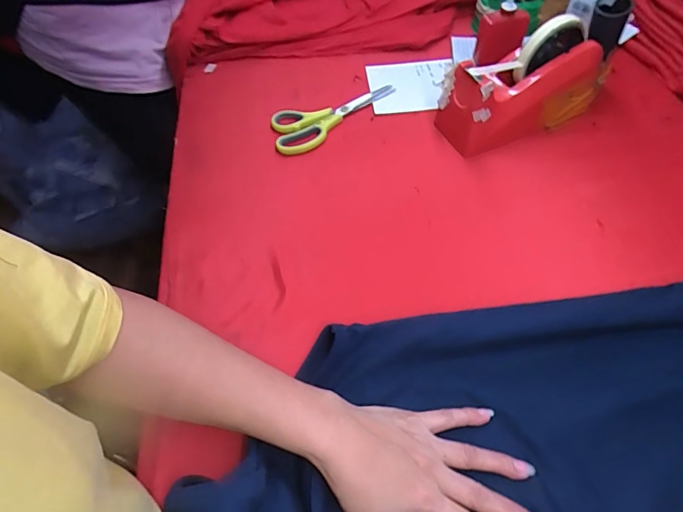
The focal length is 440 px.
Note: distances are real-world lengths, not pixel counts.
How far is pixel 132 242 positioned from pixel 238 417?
1.237 metres

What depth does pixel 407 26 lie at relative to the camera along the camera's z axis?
0.679 metres

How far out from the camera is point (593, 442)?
1.155 feet

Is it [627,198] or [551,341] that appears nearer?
[551,341]

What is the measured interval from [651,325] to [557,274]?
89mm

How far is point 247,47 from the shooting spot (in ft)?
2.140

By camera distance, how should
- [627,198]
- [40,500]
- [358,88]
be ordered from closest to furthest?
[40,500] → [627,198] → [358,88]

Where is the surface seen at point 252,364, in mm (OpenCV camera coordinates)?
(-66, 81, 327)

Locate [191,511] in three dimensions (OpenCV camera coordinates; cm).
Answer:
(-9.5, 16.2, 27.8)

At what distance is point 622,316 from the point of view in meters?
0.395

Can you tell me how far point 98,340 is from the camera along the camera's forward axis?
0.956ft

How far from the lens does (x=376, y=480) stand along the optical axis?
308 mm

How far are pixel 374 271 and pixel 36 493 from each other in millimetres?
320

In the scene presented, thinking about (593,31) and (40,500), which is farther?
(593,31)

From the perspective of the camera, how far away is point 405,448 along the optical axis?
327mm

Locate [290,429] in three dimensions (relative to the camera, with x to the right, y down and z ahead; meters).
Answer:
(-0.036, 0.122, 0.308)

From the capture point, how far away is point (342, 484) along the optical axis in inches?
12.10

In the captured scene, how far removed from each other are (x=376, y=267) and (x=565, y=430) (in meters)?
0.217

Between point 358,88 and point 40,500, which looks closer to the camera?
point 40,500

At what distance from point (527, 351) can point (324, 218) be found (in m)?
0.246

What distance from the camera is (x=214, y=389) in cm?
31.0

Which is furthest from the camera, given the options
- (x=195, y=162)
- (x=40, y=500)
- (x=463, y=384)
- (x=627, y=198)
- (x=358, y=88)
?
(x=358, y=88)

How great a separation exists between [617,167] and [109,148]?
45.32 inches
